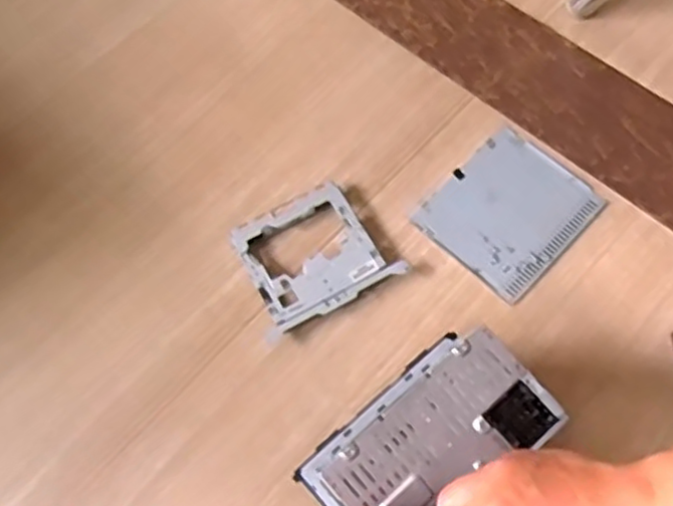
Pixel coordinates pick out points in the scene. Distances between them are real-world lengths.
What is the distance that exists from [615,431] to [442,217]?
0.301 metres

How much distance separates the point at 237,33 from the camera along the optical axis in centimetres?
95.4

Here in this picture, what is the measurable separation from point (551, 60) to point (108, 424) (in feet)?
2.318

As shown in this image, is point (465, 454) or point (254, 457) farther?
point (254, 457)

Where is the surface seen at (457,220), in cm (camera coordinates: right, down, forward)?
(14.5, -3.9, 83.2)

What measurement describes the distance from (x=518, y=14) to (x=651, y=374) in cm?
51.6

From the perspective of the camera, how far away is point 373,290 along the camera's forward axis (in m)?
0.797

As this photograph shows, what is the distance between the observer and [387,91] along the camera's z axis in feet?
2.986

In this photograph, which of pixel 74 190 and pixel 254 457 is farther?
pixel 74 190

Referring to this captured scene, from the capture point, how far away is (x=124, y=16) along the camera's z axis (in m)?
0.986

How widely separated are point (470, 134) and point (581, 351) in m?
0.303

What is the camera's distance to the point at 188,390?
2.550 ft

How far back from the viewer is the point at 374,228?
2.733ft

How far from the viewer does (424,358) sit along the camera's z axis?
2.348 ft

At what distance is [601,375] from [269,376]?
359 millimetres

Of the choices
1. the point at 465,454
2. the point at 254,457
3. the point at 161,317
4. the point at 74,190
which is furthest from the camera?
the point at 74,190

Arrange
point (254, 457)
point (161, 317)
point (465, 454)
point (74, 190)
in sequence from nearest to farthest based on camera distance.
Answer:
point (465, 454) < point (254, 457) < point (161, 317) < point (74, 190)

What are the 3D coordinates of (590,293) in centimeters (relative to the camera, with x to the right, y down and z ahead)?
(28.7, 4.6, 78.6)

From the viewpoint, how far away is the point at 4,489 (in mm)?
714

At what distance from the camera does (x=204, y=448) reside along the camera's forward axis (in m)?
0.747

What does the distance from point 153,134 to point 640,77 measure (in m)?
0.643

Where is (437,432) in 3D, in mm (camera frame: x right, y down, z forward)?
(79, 140, 543)
